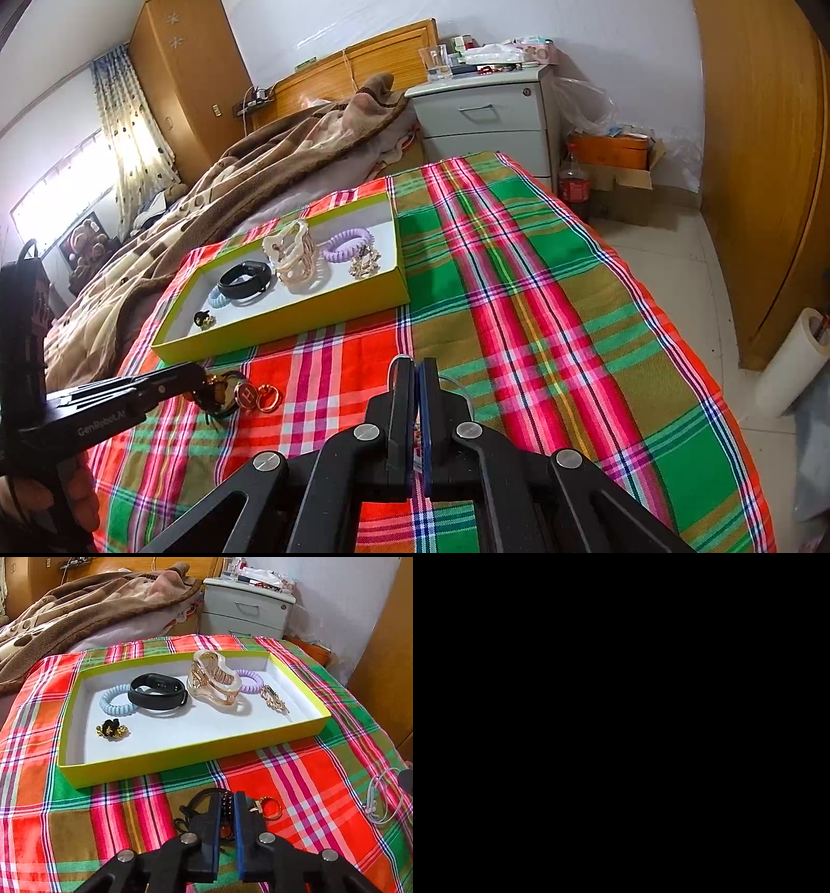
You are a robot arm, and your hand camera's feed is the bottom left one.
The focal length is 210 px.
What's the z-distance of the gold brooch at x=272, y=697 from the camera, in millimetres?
~262 millimetres.
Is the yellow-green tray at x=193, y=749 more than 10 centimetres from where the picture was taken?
Yes.
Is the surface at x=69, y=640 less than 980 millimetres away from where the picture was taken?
Yes.
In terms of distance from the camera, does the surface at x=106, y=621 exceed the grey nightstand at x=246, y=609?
No.
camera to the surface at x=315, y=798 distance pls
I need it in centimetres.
~16.7 centimetres.
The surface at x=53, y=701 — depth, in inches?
~8.9 inches.
